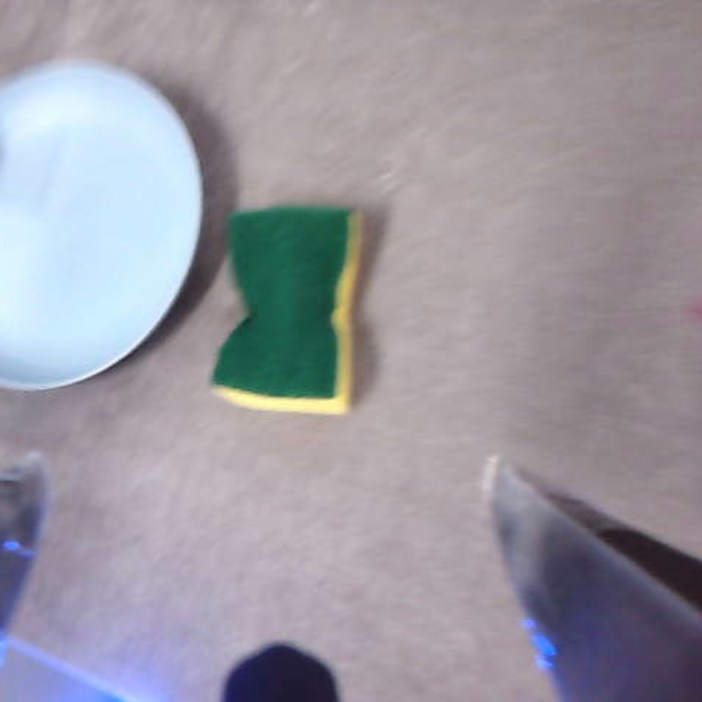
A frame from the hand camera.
[request] How far are the pincers' tips from the sponge?
a: 19 centimeters b: 3 centimeters c: 5 centimeters d: 10 centimeters
[reply] a
[request] How far do the arm's fingertips sit from the plate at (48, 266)?
a: 80 centimeters b: 51 centimeters c: 125 centimeters d: 33 centimeters
[reply] d
